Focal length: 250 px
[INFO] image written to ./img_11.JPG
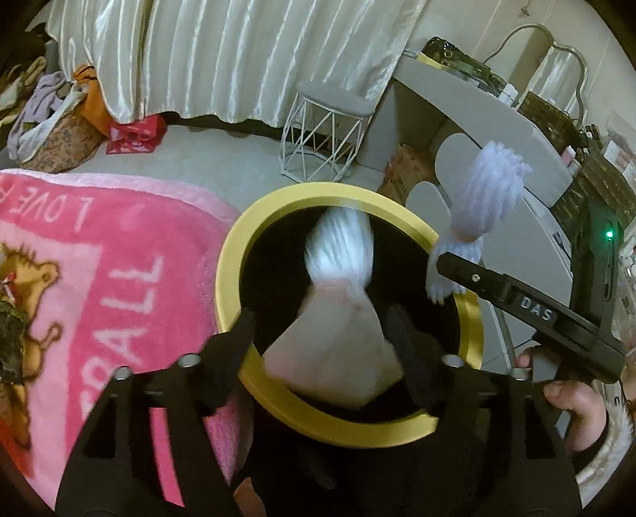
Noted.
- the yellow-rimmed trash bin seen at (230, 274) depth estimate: 17.1 centimetres
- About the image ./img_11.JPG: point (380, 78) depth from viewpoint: 96.3 centimetres
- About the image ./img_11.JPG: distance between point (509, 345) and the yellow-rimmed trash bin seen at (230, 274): 51.4 centimetres
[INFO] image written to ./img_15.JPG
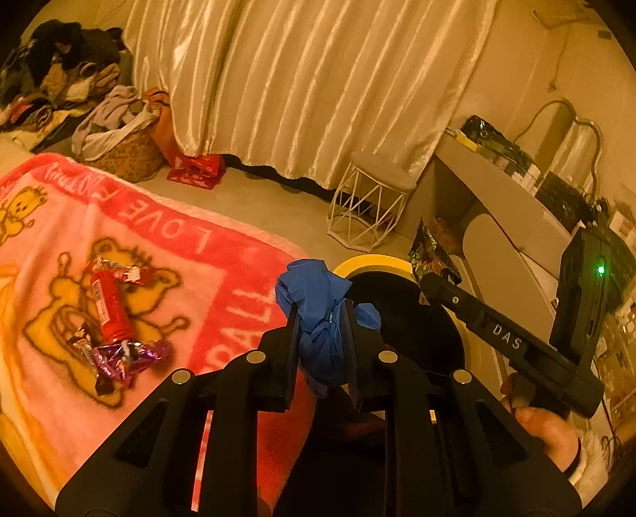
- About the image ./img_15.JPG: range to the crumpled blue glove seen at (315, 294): 11.8 centimetres
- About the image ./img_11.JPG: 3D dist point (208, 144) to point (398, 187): 98.6 centimetres
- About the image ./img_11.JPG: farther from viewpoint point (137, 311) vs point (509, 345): point (509, 345)
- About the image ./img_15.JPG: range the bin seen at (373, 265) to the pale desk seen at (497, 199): 58.9 centimetres
